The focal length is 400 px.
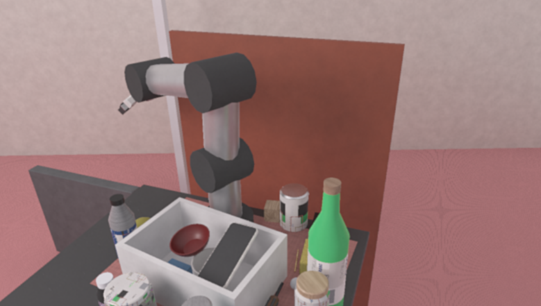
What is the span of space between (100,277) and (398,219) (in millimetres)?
2148

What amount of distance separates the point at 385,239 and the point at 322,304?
71.65 inches

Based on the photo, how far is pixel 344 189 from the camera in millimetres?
1311

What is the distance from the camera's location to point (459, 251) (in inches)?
89.67

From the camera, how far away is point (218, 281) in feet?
2.486

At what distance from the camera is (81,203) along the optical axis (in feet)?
6.707

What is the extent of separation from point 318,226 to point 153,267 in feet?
1.111

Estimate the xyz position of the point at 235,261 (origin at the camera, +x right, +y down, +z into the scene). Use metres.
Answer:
(-0.069, 0.216, 0.780)

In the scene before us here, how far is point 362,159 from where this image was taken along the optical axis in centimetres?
124.0

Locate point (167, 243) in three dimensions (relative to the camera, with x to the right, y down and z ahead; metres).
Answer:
(-0.250, 0.218, 0.953)

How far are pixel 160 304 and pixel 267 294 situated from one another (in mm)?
228

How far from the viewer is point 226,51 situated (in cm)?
124.3

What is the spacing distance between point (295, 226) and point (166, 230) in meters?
0.323

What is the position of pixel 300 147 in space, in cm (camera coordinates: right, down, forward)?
(9.9, -1.8, 130.1)

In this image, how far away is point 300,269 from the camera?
88.7 centimetres

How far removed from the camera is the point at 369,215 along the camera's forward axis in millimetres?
1322

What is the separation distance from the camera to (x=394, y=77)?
3.592 ft

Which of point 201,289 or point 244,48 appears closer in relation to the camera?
point 201,289

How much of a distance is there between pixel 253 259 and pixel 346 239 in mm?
278
